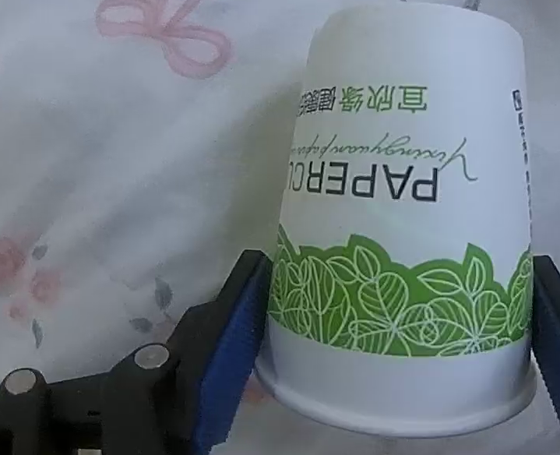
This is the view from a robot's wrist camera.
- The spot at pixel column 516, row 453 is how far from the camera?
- approximately 143 mm
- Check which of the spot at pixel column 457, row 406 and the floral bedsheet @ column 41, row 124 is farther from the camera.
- the floral bedsheet @ column 41, row 124
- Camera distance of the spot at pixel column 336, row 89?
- approximately 93 mm
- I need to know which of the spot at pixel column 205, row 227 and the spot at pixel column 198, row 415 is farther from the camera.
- the spot at pixel column 205, row 227
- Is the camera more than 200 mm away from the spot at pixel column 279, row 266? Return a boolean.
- false
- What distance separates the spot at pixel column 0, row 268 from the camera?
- approximately 143 mm
